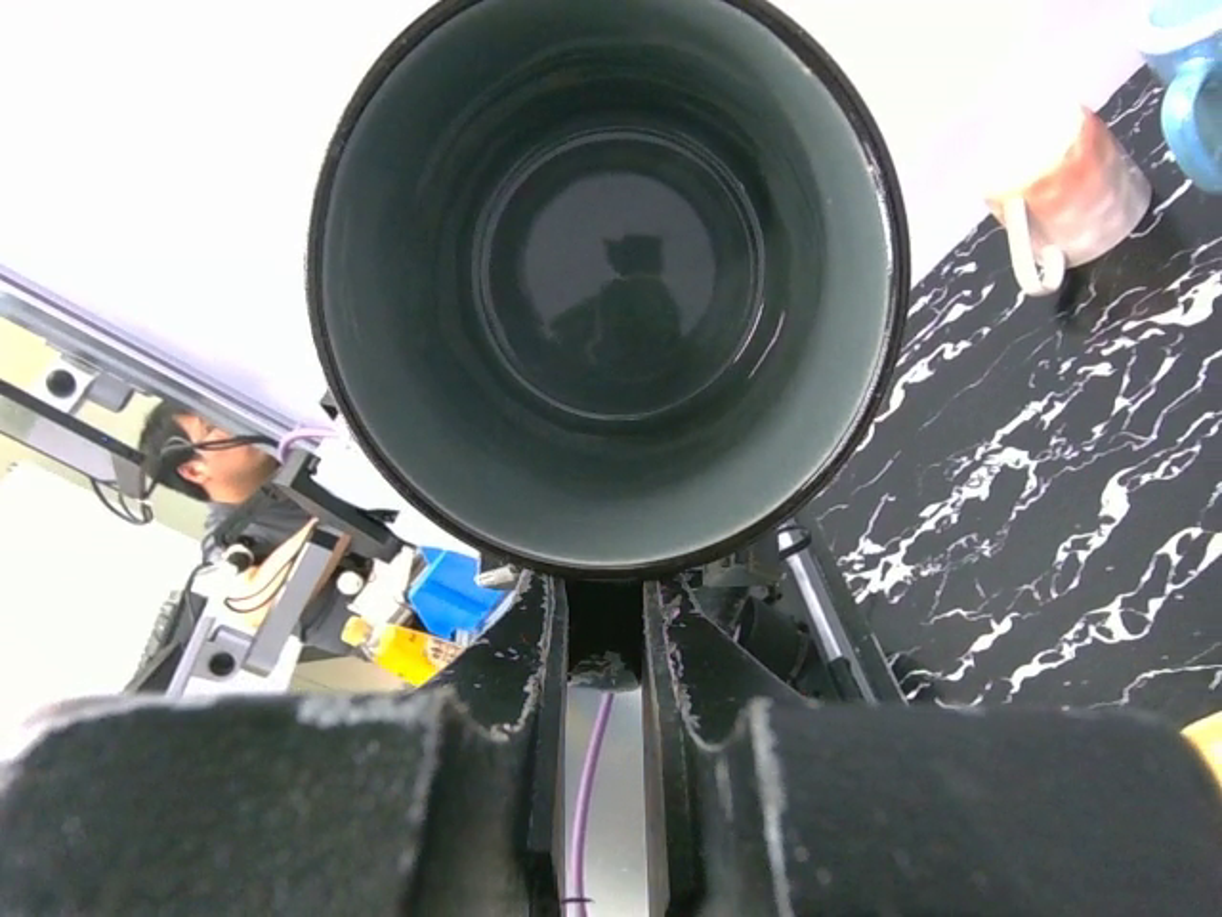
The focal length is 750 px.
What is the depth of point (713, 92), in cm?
12.2
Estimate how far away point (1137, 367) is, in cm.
47.2
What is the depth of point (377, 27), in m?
0.580
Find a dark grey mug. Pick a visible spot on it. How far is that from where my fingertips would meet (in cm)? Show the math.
Where the fingertips would meet: at (609, 564), depth ≈ 14.9 cm
Dark grey mug: at (608, 258), depth ≈ 15.0 cm
Ahead = object depth − fingertip depth = 15.0 − 14.9 = 0.1 cm
Right of the fingertips ≈ 0.0 cm
Down from the fingertips ≈ -6.1 cm
Straight-line distance = √(ahead² + right² + down²) = √(0.1² + 0.0² + (-6.1)²) = 6.1 cm
